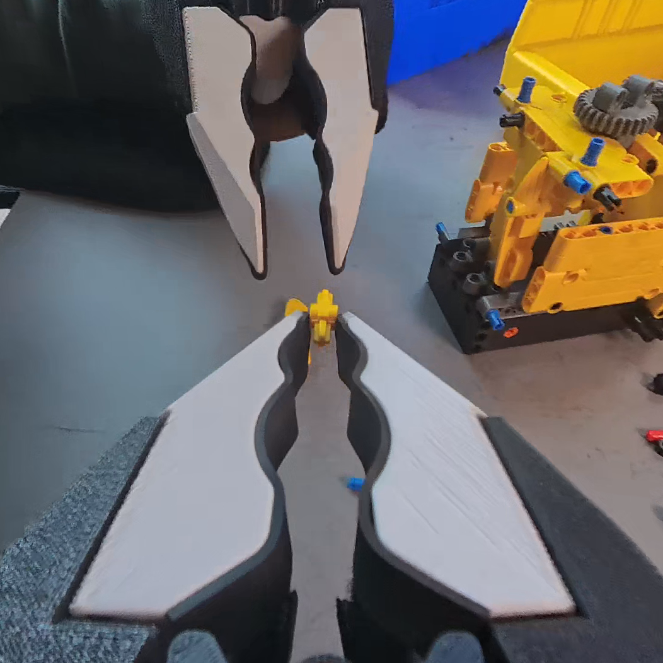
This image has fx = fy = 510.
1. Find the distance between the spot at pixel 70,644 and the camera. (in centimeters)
around 5.7 cm
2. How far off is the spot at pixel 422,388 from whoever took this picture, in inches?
around 4.0 in
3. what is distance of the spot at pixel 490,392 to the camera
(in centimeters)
around 23.4 cm
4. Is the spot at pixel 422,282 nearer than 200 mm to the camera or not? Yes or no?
no
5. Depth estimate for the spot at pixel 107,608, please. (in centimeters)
around 6.1 cm
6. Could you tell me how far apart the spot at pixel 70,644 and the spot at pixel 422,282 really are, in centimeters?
around 24.7 cm
